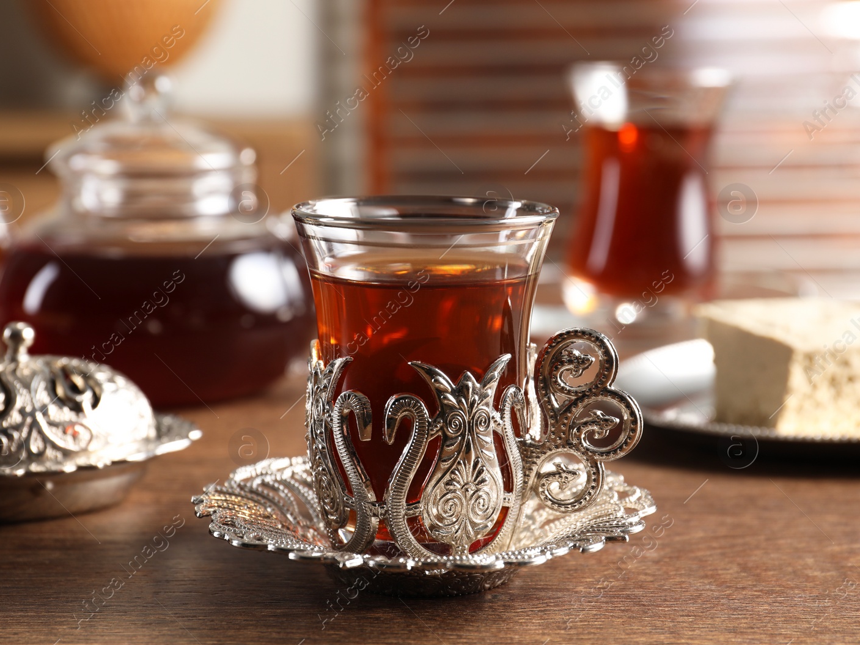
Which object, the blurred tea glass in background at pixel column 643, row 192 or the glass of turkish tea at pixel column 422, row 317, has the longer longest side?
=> The blurred tea glass in background.
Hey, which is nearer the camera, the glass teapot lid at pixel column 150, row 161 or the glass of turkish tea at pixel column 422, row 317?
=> The glass of turkish tea.
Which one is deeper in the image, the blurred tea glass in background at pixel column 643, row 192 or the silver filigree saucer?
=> The blurred tea glass in background.
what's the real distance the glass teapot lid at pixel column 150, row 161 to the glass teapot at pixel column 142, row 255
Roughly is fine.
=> 37 millimetres.
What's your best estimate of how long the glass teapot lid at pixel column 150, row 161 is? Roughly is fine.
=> 77 millimetres.
